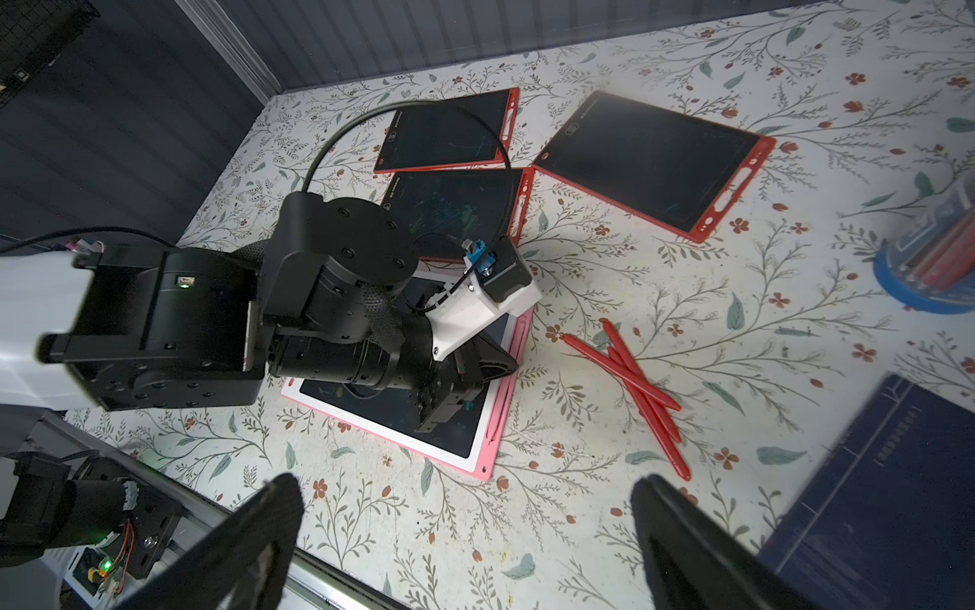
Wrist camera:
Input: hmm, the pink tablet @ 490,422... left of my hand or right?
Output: right
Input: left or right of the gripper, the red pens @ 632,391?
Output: right
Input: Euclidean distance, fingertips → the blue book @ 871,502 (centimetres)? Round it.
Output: about 30 cm
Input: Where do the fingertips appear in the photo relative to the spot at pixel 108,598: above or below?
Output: above
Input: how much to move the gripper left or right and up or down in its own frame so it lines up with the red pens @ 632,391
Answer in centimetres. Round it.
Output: 14 cm to the right, then 11 cm down
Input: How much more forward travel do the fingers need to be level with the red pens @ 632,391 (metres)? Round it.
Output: about 0.17 m
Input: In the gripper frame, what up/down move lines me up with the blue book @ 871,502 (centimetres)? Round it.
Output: 12 cm down
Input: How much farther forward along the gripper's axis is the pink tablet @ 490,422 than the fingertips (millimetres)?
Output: about 184 mm
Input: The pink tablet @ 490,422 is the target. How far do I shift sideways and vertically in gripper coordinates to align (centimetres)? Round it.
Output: 1 cm to the right, then 16 cm down
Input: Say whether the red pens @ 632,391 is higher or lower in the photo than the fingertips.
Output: higher
